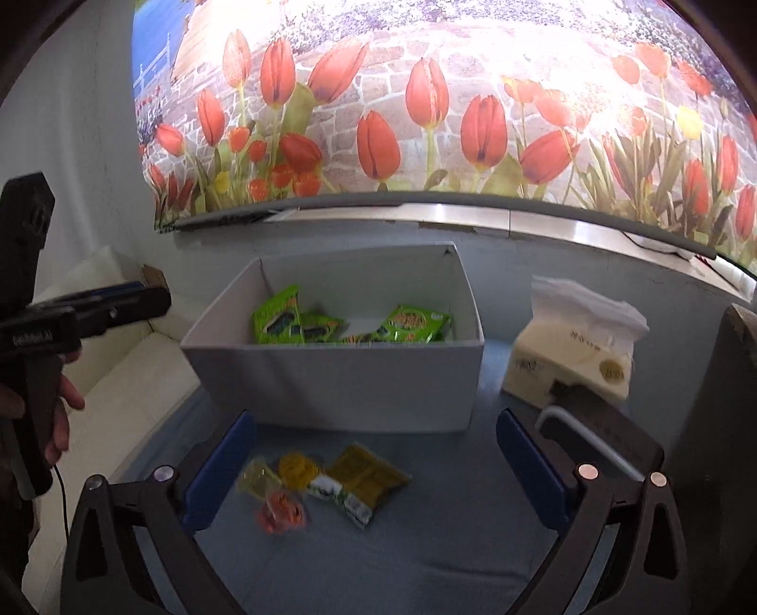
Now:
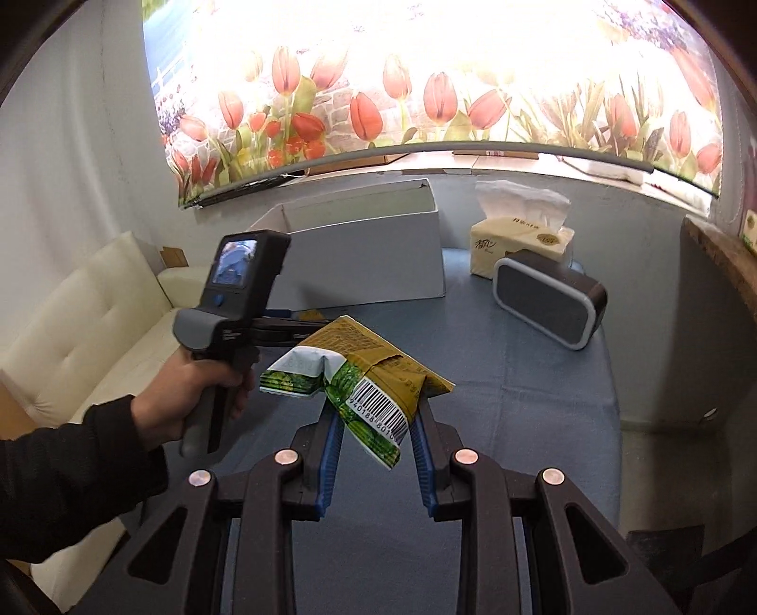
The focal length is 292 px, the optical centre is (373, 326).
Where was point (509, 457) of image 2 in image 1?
out of view
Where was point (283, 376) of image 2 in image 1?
moved
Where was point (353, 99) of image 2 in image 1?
[362, 119]
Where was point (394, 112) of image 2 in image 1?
[418, 145]
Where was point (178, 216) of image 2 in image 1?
[158, 236]
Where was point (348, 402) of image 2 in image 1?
moved
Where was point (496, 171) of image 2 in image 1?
[540, 238]
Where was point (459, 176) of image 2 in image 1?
[493, 238]
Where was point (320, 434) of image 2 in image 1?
on the gripper
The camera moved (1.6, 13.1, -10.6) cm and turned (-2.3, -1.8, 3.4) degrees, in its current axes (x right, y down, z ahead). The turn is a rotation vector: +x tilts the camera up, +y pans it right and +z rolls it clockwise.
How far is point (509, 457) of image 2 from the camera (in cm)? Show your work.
Match in image 1: out of view, so can't triangulate
Estimated depth ≈ 20.0 cm
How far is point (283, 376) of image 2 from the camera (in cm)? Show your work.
Match in image 1: it moved, so can't triangulate
Estimated depth ≈ 11.8 cm
